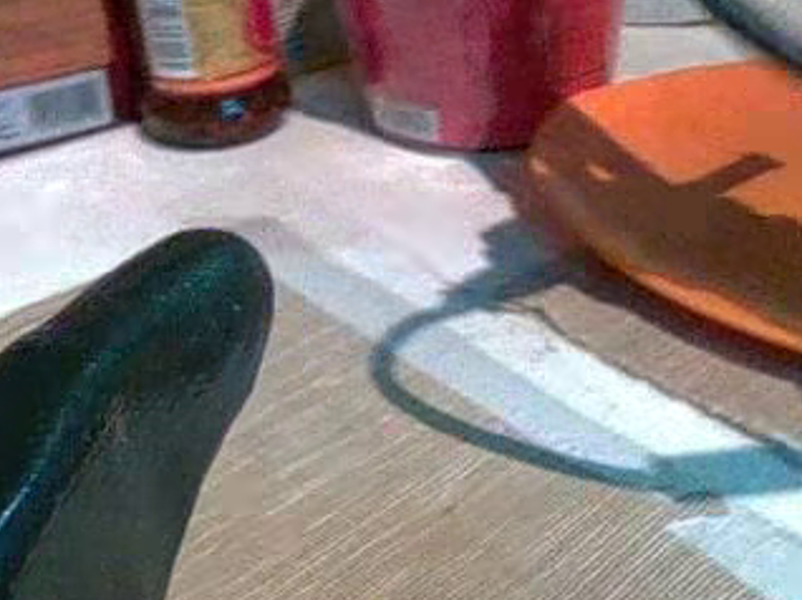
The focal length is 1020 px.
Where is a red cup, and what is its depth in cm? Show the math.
Pixel: (480, 21)
Opposite edges: (348, 41), (621, 3)
Size in pixels = √((621 − 348)² + (41 − 3)²) = 276 px
Actual size ≈ 10.2 cm
Distance from the camera = focal length × actual size ÷ size in pixels = 1020 × 10.2 ÷ 276 = 37.7 cm
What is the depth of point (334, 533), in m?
0.213
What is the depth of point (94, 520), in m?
0.067
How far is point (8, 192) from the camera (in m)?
0.370
